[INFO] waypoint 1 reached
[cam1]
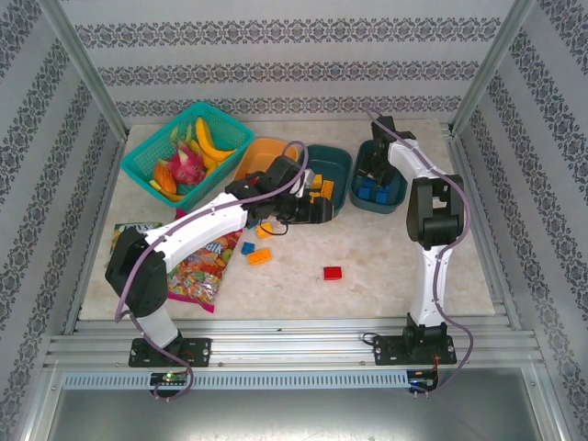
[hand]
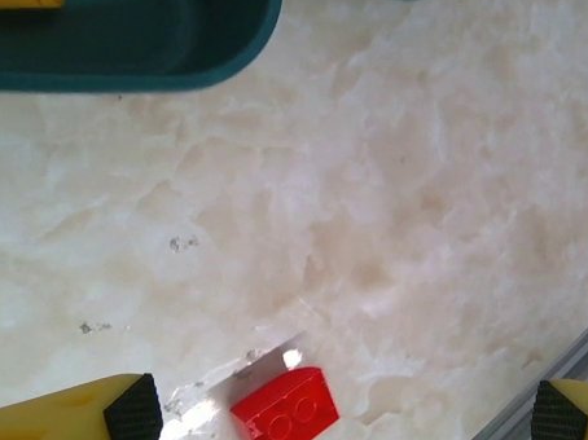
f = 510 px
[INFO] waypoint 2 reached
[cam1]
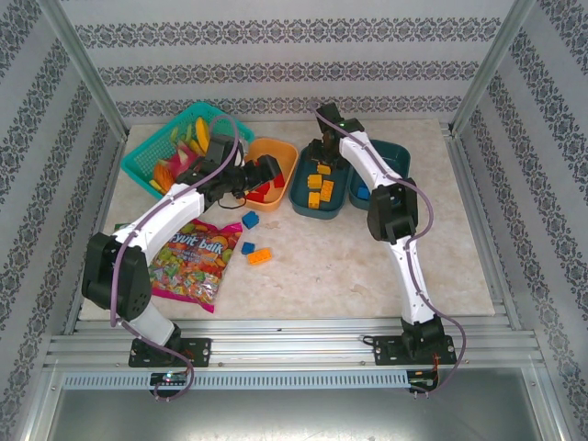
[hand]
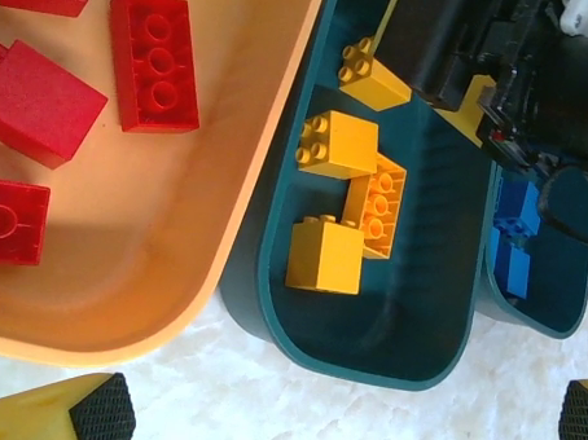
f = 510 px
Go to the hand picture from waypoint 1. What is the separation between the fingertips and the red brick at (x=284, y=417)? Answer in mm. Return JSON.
{"estimate_mm": 176}

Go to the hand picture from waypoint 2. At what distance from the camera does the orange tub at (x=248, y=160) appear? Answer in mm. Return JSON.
{"estimate_mm": 227}

